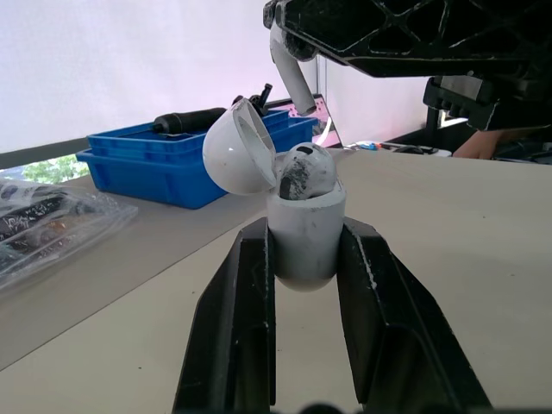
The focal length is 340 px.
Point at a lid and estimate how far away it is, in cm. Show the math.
Pixel: (237, 147)
Opposite edges: (219, 118), (259, 191)
Size in the image = √((259 − 219)² + (191 − 118)²) = 83 px
Actual size ≈ 1.9 cm
Depth = focal length × actual size / size in the image = 340 × 1.9 / 83 = 7.8 cm
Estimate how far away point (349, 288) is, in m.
0.076
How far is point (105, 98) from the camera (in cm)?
74.1
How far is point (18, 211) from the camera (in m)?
0.318
